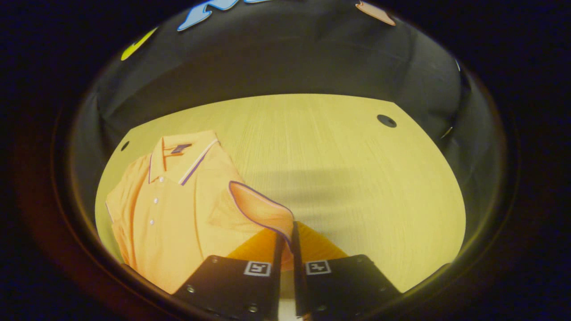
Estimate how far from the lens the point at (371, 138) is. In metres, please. 0.236
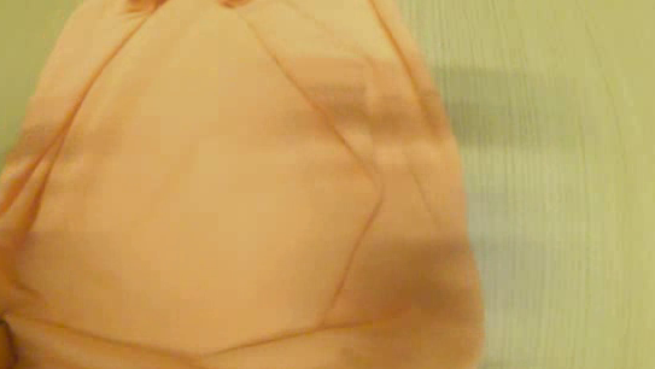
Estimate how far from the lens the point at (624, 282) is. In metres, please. 0.138
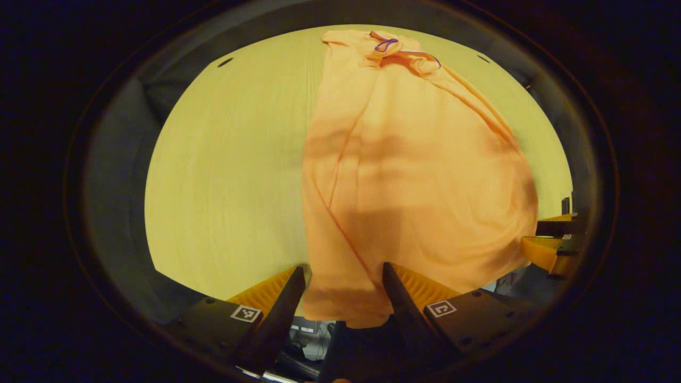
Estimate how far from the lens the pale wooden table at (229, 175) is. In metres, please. 0.185
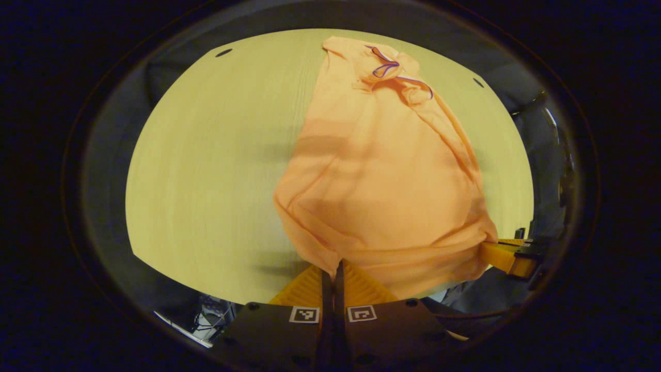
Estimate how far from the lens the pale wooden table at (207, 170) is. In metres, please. 0.220
